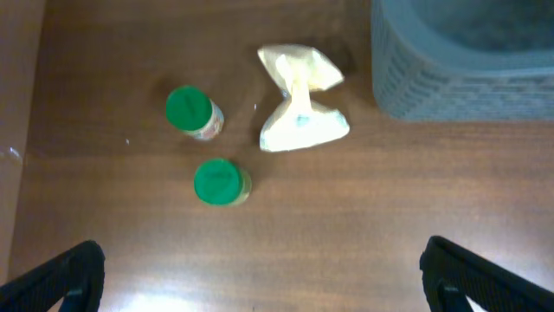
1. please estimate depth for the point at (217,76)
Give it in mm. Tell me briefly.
The point at (217,76) is at a depth of 508 mm.
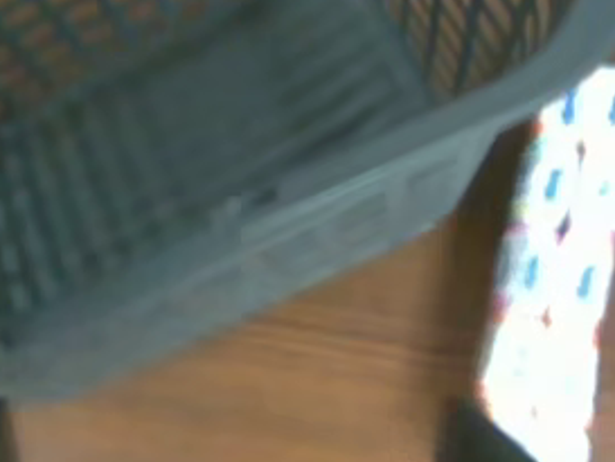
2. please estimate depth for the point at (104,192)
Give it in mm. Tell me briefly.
The point at (104,192) is at a depth of 541 mm.
